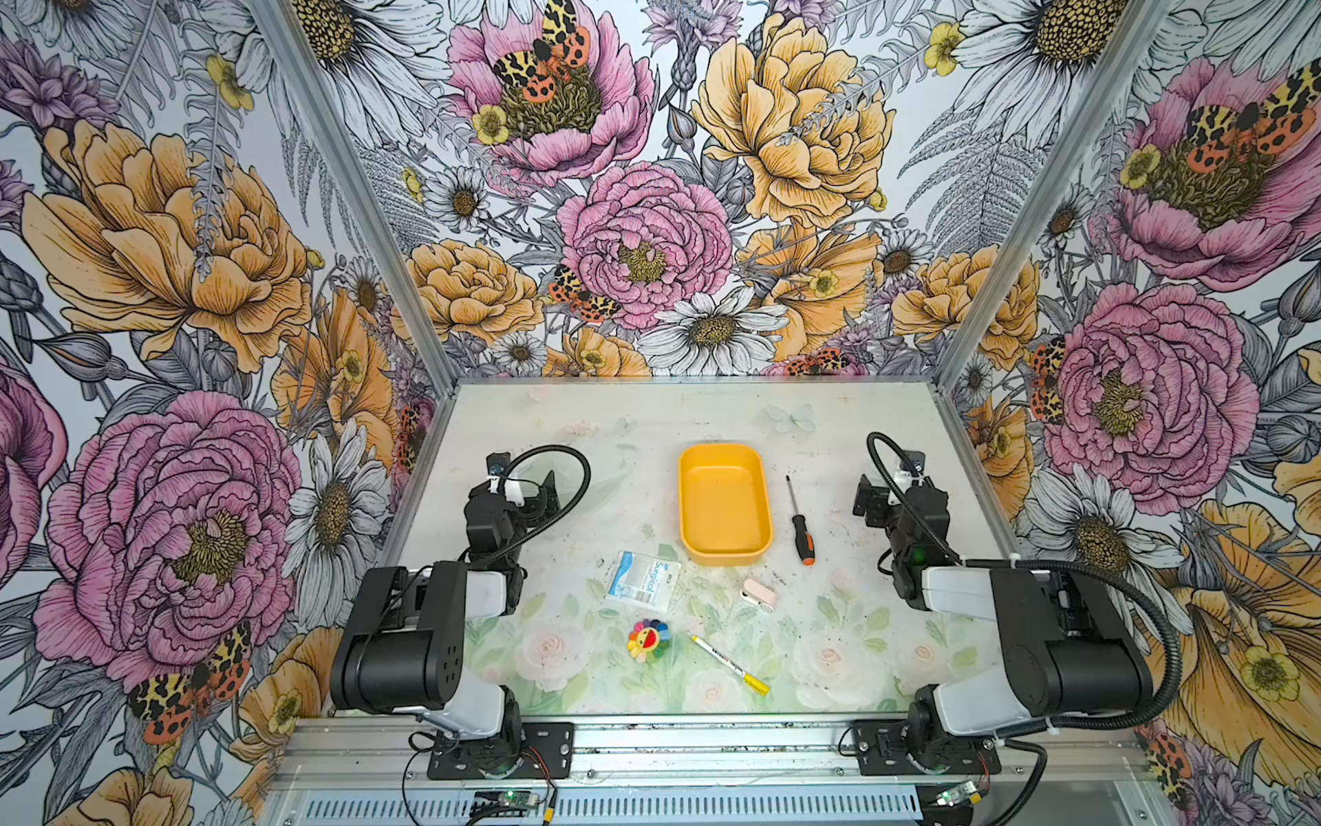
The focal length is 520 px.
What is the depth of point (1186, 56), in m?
0.687
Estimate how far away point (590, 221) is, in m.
0.977
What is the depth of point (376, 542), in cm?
99.2
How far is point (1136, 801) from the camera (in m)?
0.722
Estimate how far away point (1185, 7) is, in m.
0.688
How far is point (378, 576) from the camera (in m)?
0.503
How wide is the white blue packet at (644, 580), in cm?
10.9
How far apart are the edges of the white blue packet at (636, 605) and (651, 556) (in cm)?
8.7
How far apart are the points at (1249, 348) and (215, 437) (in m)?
1.245
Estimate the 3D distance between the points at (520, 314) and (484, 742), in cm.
80.9
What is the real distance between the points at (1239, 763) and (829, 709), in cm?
47.6
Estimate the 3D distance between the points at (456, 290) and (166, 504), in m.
0.636
